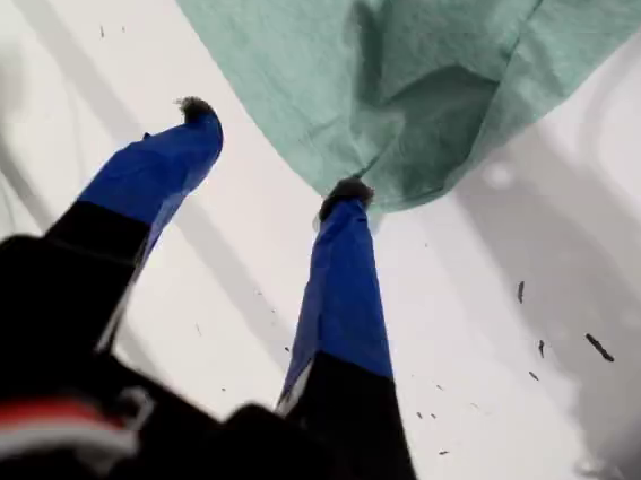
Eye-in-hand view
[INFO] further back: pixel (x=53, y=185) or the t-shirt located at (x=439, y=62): pixel (x=53, y=185)
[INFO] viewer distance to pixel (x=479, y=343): 29.5 cm
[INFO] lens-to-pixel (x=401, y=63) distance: 25.6 cm
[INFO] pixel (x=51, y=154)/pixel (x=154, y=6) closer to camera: pixel (x=154, y=6)
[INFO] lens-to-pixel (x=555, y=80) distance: 22.3 cm
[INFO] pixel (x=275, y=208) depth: 34.4 cm
